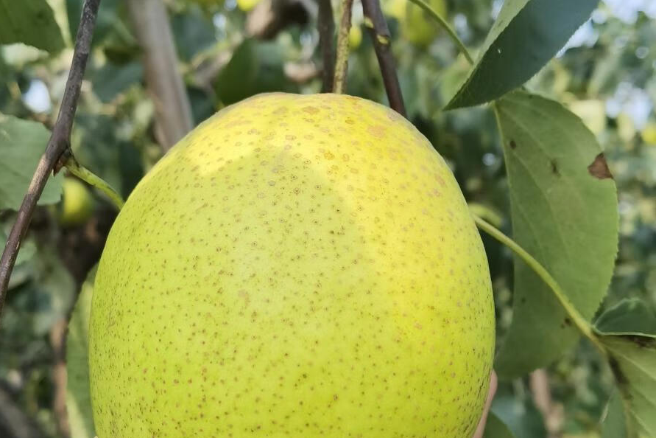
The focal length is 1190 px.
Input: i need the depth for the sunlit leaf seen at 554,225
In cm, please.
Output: 32.8 centimetres.
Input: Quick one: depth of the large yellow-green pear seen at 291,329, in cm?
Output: 24.9 centimetres.
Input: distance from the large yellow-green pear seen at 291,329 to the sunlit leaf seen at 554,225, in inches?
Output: 4.4 inches.
